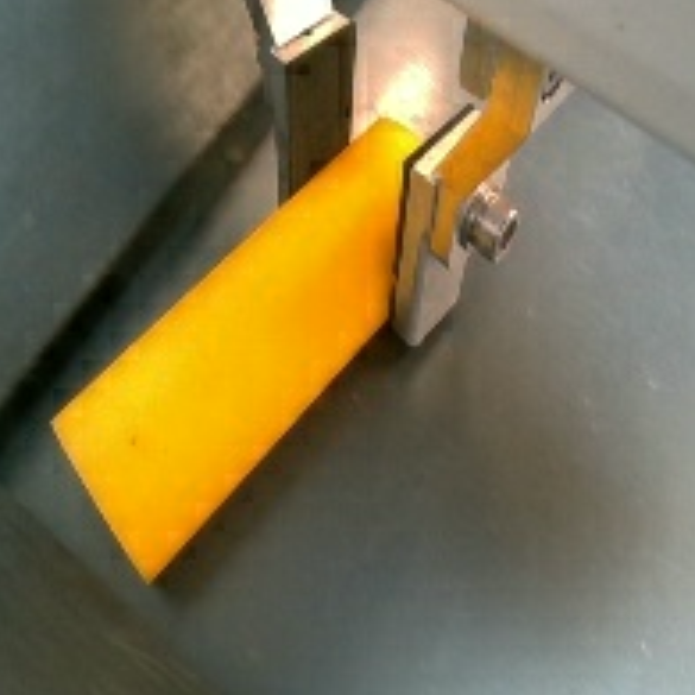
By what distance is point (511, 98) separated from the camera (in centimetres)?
10.2

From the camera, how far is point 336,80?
0.137 m

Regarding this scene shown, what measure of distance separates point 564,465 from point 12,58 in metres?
0.152

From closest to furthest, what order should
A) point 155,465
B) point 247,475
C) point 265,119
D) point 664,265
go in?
point 155,465, point 247,475, point 664,265, point 265,119

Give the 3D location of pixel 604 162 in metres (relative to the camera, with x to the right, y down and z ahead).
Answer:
(0.079, -0.043, 0.175)

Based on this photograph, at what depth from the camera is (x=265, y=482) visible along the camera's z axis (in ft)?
0.422

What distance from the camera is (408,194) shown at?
4.77 inches

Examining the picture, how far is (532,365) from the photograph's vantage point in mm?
143

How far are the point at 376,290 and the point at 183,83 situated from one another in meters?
0.077

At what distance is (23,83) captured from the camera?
0.135 m

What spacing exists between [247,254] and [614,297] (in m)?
0.098

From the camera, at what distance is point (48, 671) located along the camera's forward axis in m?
0.088

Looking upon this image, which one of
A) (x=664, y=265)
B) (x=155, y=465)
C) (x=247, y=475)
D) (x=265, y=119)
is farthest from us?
(x=265, y=119)

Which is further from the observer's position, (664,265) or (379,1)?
(379,1)

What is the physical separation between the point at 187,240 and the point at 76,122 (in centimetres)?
3.6

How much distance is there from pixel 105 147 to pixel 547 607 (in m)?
0.137

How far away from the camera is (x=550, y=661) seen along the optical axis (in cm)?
11.2

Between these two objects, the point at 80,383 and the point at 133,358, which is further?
the point at 80,383

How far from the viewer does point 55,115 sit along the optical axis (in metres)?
0.140

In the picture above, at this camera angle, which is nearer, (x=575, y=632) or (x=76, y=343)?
(x=575, y=632)

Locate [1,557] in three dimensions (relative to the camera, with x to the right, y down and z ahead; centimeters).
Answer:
(-6.6, 3.0, 10.3)

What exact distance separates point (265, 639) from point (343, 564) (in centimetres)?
2.0

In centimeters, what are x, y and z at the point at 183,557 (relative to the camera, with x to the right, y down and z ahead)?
(-3.6, 3.5, 12.1)
